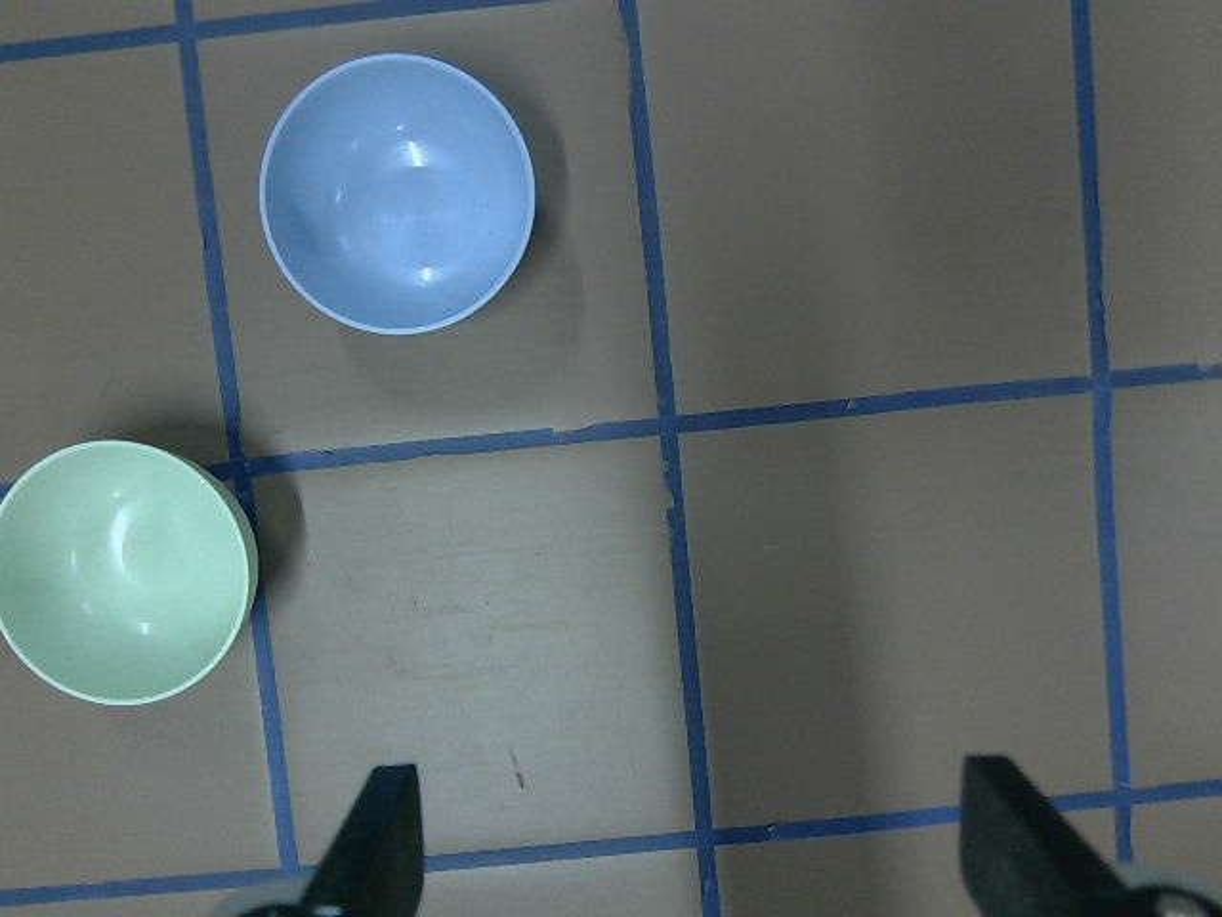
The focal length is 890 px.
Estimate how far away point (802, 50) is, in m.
0.48
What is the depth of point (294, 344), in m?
0.49
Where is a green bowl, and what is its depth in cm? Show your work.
Pixel: (126, 574)
Endpoints: (128, 444), (128, 703)
Size in the image = 703 - 444 = 259 px
Real size ~ 13.4 cm
Depth = focal length * real size / size in the image = 890 * 13.4 / 259 = 46.0 cm
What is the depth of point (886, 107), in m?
0.48
